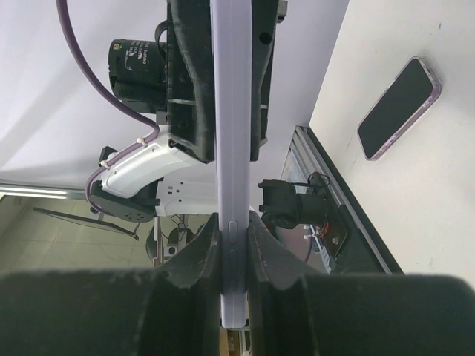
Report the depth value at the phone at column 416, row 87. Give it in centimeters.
36.8 cm
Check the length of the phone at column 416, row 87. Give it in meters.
0.147 m
